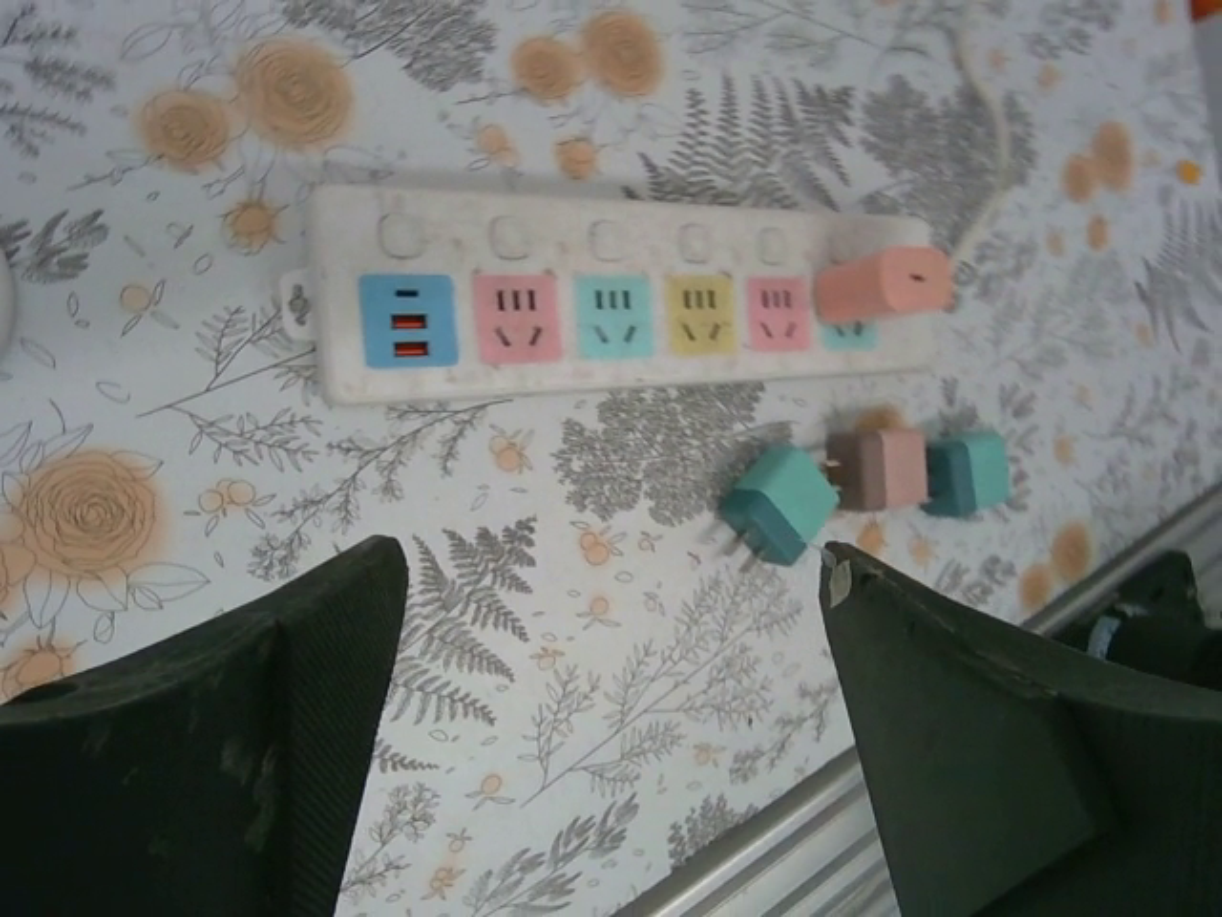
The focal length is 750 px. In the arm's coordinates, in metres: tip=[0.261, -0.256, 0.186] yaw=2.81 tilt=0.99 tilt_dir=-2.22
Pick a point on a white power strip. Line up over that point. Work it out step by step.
White power strip: pixel (434, 295)
Where the gripper would land: (429, 523)
Offset right in the image ≈ -0.007 m
Offset up in the image ≈ 0.087 m
Image right, in the arm's axes = (cos(yaw), sin(yaw)) = (cos(2.81), sin(2.81)) = (-0.946, 0.326)
Image up, in the arm's axes = (-sin(yaw), cos(yaw)) = (-0.326, -0.946)
Move = offset right · image right + offset up · image up = -0.007 · (-0.946, 0.326) + 0.087 · (-0.326, -0.946) = (-0.022, -0.085) m
Target = tip + move = (0.261, -0.256) + (-0.022, -0.085) = (0.239, -0.341) m
Length of the move = √((-0.022)² + (-0.085)²) = 0.088 m
Lined up already (within 0.02 m)? 0.088 ≥ 0.02, so no
